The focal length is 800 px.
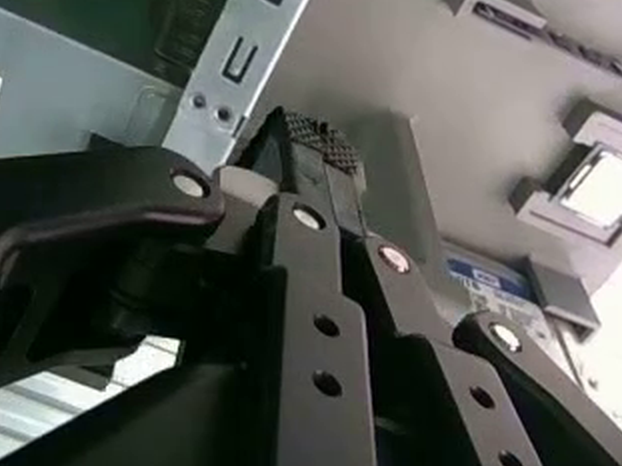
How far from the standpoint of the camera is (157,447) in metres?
0.08

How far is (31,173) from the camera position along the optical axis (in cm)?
9.8

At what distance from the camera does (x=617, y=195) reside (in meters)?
0.39

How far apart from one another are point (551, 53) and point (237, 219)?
280 millimetres

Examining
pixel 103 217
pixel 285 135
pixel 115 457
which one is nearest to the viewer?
pixel 115 457

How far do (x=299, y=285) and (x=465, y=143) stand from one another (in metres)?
0.30

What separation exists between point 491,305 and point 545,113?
9.4cm

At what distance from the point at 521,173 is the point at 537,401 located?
29.7 cm

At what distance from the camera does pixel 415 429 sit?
0.328 feet

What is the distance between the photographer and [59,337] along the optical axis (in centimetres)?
10.3

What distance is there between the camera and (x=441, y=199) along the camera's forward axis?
0.41 metres

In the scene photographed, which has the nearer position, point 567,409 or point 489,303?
point 567,409

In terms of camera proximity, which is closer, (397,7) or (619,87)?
(397,7)

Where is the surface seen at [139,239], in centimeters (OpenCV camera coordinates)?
(-2.3, 0.1, 10.5)

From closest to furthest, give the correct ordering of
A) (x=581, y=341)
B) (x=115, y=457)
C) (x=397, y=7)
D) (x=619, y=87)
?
(x=115, y=457) → (x=397, y=7) → (x=619, y=87) → (x=581, y=341)

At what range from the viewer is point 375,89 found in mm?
372

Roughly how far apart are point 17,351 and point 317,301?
0.04 metres

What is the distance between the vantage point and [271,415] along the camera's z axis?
79 mm

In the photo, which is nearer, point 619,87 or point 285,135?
point 285,135

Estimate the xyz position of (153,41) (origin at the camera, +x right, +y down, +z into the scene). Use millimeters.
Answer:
(-45, -55, 221)

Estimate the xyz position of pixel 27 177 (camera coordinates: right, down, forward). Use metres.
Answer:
(-0.036, -0.007, 0.097)

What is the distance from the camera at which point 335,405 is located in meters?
0.09

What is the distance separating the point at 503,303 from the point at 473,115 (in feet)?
0.30
